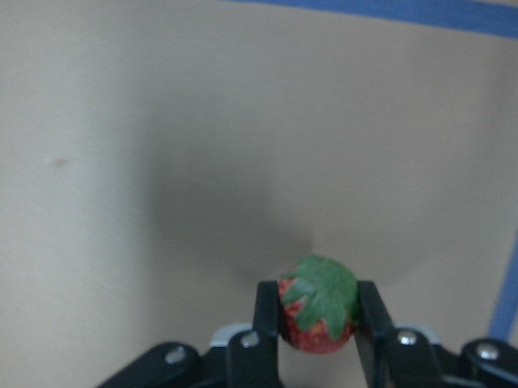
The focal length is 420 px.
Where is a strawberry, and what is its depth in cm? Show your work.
Position in the image: (318, 289)
Opposite edges: (318, 256), (318, 353)
Size in pixels = 353 - 256 = 97 px
Real size ≈ 3.4 cm
Depth = focal length * real size / size in pixels = 420 * 3.4 / 97 = 14.7 cm
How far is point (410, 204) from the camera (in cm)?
15.3
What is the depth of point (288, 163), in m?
0.150
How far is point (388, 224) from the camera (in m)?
0.155
